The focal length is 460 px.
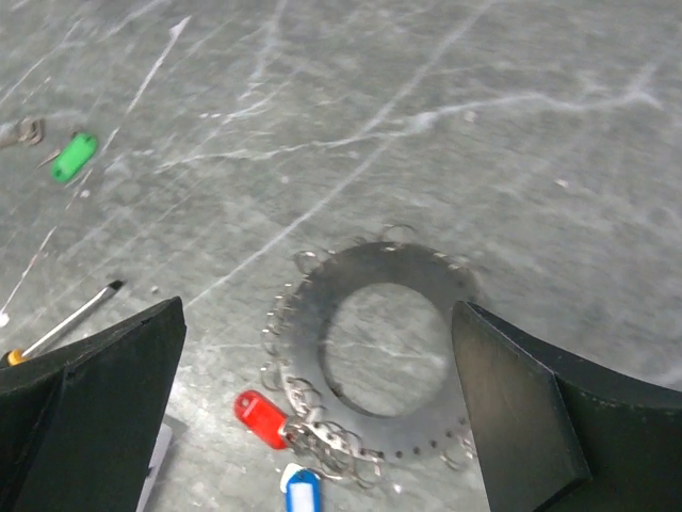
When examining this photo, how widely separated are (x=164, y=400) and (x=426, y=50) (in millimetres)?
308

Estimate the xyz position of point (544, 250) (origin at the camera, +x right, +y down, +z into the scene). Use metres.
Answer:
(0.130, -0.004, 0.296)

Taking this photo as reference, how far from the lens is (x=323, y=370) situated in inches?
12.30

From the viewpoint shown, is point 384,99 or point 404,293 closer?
point 404,293

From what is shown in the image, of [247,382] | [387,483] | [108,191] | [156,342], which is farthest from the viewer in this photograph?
[108,191]

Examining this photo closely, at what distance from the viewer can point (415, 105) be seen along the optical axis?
335 mm

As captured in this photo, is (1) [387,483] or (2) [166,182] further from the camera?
(2) [166,182]

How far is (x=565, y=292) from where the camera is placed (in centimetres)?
28.9

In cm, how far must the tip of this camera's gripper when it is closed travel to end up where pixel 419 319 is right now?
16.8

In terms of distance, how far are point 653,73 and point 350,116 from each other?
20.4 cm

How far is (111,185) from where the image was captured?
381 mm

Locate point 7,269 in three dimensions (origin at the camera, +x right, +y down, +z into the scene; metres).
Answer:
(-0.285, 0.011, 0.389)

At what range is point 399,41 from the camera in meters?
0.347

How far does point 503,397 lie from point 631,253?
233mm

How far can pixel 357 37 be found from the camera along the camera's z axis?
356 mm

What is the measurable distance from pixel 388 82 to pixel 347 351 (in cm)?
19.8

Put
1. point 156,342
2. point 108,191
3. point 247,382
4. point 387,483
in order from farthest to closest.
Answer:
point 108,191 → point 247,382 → point 387,483 → point 156,342

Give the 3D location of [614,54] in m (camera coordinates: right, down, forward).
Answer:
(0.184, -0.135, 0.310)

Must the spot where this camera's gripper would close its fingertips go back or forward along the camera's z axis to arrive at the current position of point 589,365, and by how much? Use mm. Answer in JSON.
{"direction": "back", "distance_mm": 60}

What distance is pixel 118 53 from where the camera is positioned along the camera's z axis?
40.7cm

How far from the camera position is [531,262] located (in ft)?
0.973

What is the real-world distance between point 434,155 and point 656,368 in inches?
7.45

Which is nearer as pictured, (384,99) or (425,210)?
(425,210)

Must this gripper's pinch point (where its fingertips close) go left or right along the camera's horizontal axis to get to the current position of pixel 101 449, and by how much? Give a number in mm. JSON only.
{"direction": "left", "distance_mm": 43}

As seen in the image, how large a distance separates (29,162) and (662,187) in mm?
495

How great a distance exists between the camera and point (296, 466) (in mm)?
305

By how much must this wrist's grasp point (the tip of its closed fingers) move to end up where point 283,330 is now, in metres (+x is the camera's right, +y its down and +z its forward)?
(-0.033, 0.034, 0.174)
